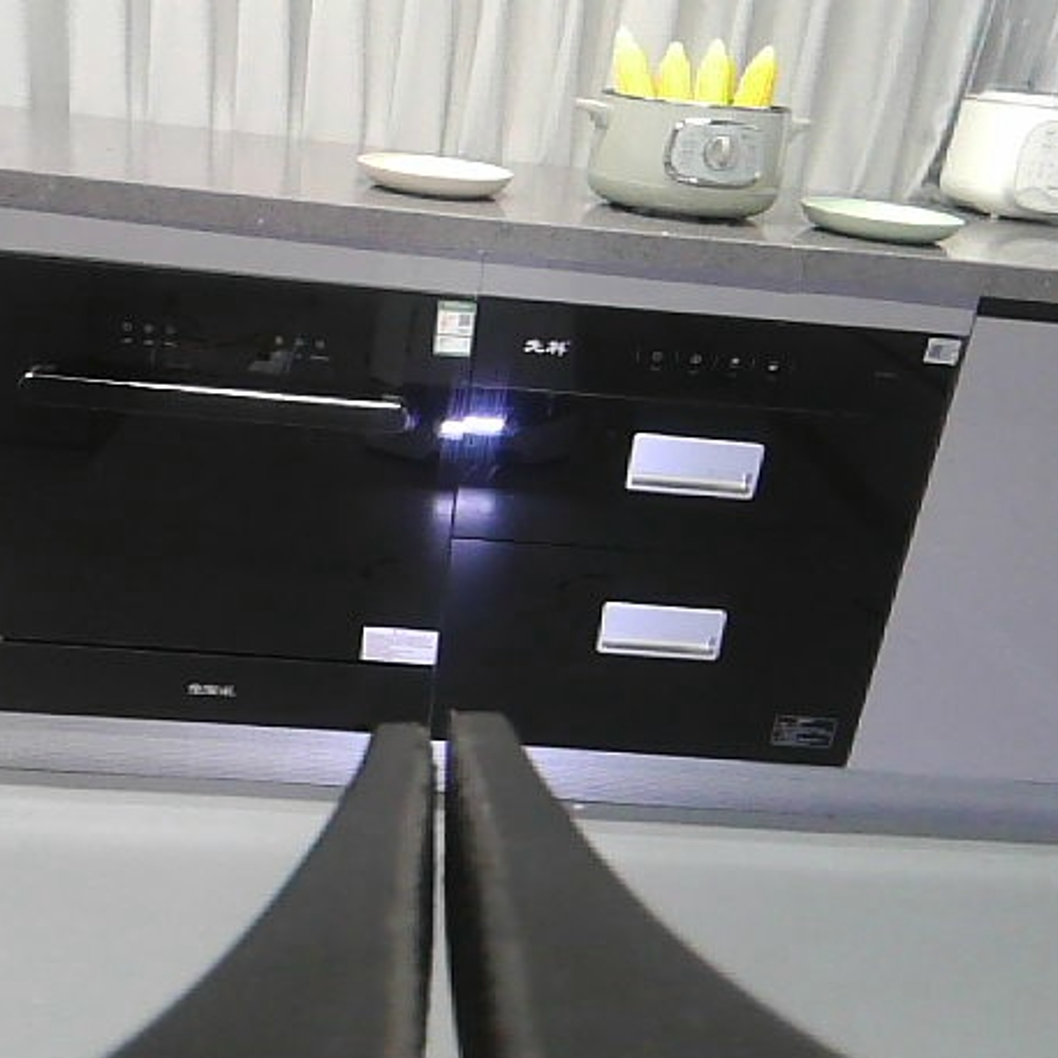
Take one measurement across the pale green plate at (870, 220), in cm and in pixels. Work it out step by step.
True size: about 17.7 cm
Edge pixels: (805, 212), (956, 231)
Size in the image = sqrt((956 - 805)^2 + (231 - 212)^2) = 152 px
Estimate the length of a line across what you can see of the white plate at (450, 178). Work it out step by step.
True size: about 18.0 cm
Edge pixels: (361, 169), (508, 184)
Size in the image = sqrt((508 - 361)^2 + (184 - 169)^2) = 148 px
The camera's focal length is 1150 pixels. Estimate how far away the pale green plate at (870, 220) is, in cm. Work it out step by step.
Depth = focal length * true size / size in the image = 1150 * 17.7 / 152 = 133.9 cm
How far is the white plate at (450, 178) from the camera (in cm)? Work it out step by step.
Depth = focal length * true size / size in the image = 1150 * 18.0 / 148 = 139.9 cm
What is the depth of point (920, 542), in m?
1.473
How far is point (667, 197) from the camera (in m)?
1.378
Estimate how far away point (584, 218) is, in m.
1.355
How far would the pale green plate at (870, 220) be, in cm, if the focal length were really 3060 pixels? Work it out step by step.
Depth = focal length * true size / size in the image = 3060 * 17.7 / 152 = 356.3 cm
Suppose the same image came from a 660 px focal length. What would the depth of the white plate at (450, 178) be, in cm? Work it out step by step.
Depth = focal length * true size / size in the image = 660 * 18.0 / 148 = 80.3 cm
